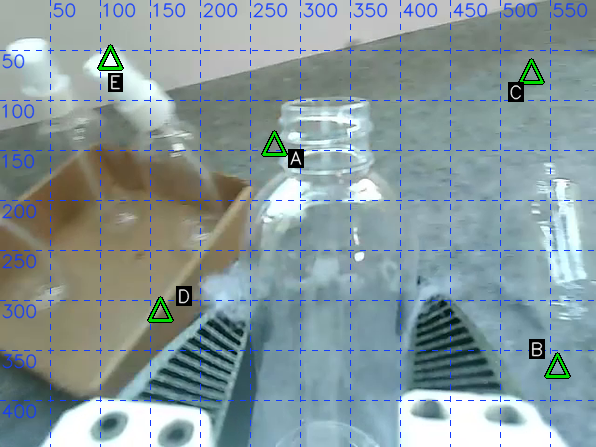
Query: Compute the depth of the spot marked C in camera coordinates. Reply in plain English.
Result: Roughly 38.4 centimeters from the viewpoint.
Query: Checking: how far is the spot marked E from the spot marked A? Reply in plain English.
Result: Best guess: 16.7 centimeters.
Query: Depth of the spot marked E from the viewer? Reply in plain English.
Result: The camera is 20.4 centimeters from the spot marked E.
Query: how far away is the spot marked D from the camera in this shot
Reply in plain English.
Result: That's 23.3 centimeters.
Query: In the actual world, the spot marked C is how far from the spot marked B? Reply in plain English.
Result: Estimated: 27.7 centimeters.
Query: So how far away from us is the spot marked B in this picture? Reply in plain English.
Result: Roughly 22.5 centimeters from the viewpoint.
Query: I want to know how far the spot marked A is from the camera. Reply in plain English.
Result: 35.5 centimeters from the camera.
